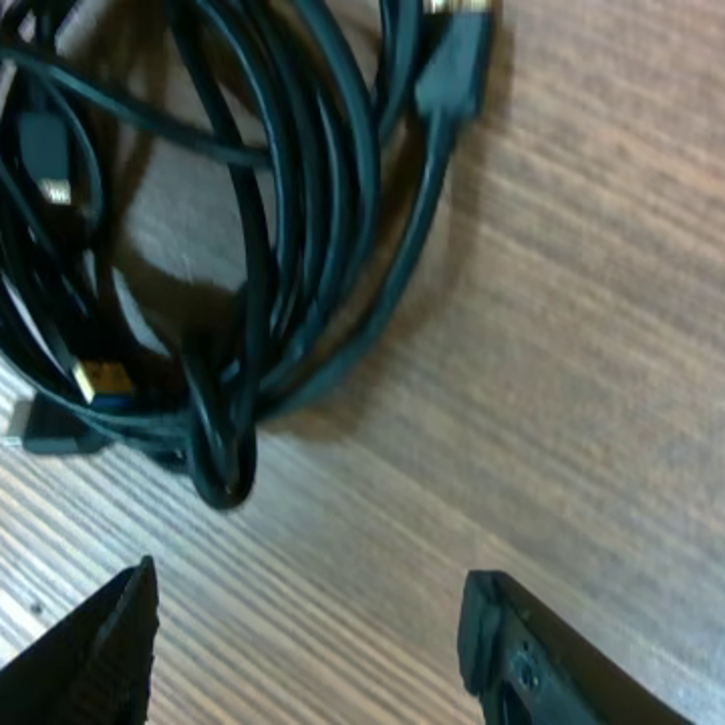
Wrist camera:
Please say distance from gripper finger tip until the plug at (49, 431). (in cm) -> 11.9 cm
